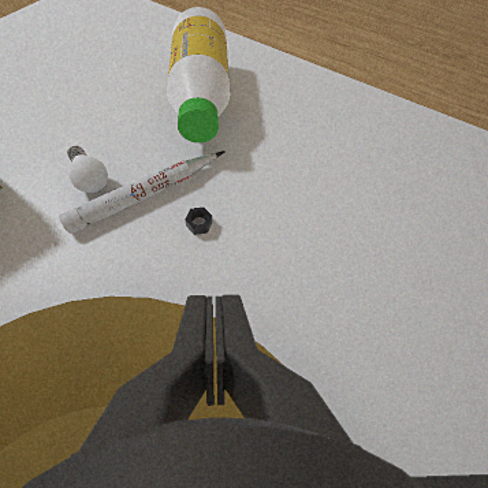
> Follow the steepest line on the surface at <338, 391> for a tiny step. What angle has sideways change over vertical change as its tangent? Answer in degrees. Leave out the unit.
90
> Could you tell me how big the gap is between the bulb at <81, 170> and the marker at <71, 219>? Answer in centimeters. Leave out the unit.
0.8
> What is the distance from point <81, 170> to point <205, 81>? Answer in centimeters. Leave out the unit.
10.7
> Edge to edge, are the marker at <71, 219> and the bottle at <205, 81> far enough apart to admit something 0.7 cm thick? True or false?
true
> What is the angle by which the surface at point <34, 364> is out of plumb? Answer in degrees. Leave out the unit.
82
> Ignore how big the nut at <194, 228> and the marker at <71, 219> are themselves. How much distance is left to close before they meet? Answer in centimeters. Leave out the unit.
2.6
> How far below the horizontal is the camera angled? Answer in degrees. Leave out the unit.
62
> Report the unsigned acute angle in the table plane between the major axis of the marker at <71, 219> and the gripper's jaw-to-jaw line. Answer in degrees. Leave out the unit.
30
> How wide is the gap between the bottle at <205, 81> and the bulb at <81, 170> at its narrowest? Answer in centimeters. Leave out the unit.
5.9
